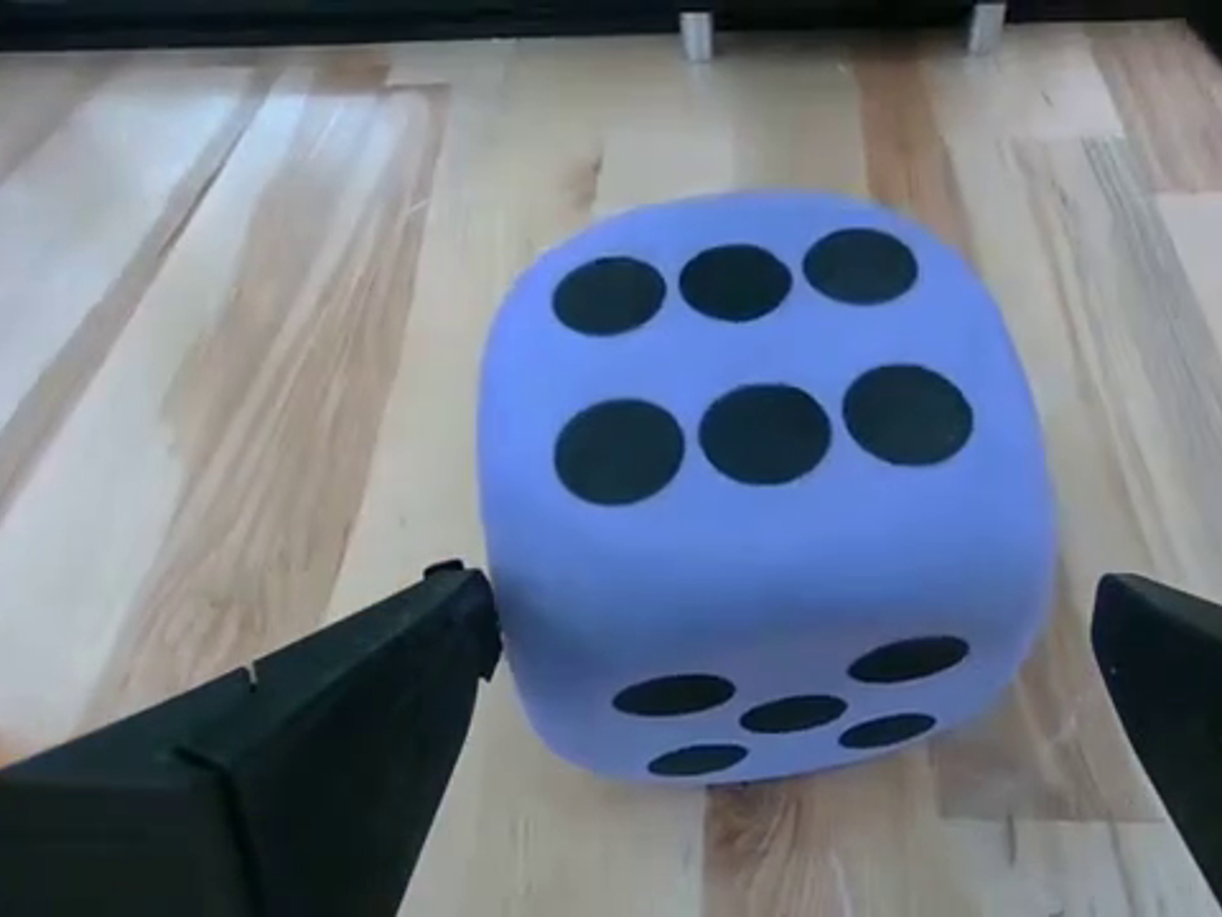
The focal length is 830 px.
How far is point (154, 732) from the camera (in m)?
0.063
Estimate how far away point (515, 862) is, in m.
0.154
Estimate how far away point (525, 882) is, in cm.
15.2
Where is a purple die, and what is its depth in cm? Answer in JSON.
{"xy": [772, 526], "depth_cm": 9.7}
